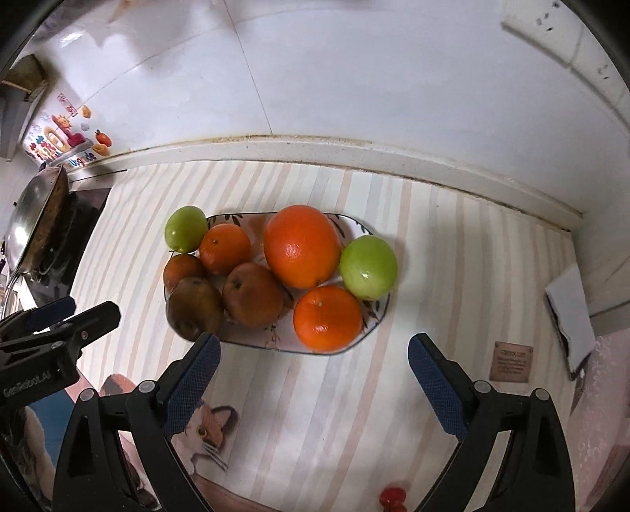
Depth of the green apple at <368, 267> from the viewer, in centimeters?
20.7 centimeters.

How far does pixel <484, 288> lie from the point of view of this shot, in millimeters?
248 millimeters.

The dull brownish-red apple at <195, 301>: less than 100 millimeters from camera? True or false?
False.

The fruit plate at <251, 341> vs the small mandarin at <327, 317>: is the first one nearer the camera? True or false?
False.

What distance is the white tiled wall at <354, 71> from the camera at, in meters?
0.194 meters.

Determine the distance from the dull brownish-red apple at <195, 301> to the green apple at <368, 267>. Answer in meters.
0.161 meters.

